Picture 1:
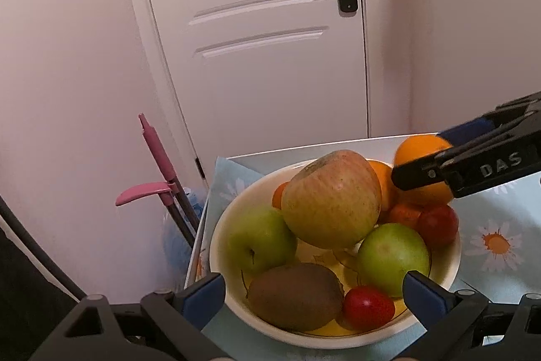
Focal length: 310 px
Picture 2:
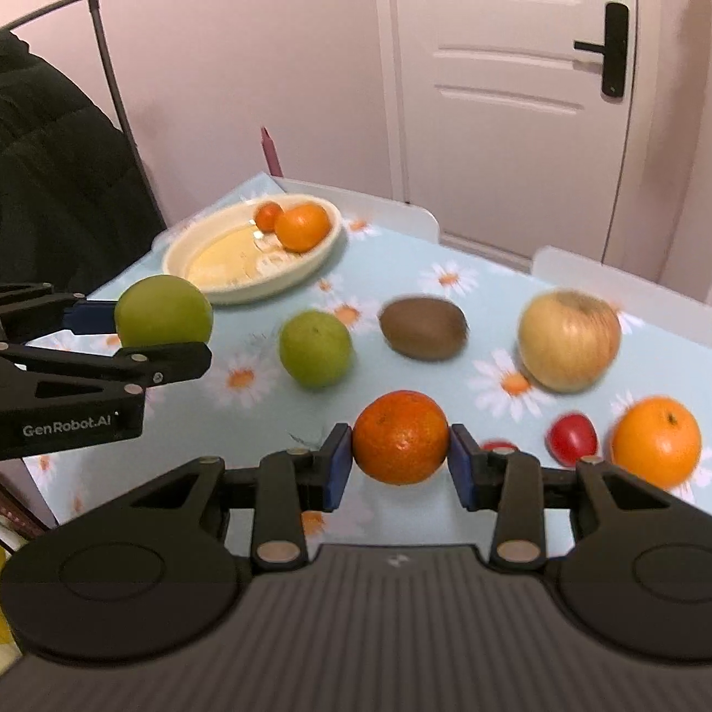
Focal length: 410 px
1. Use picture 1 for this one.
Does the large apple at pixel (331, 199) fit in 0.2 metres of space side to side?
Yes.
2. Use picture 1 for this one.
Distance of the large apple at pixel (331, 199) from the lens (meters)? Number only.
0.189
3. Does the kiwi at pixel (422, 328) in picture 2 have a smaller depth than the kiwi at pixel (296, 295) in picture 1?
No.
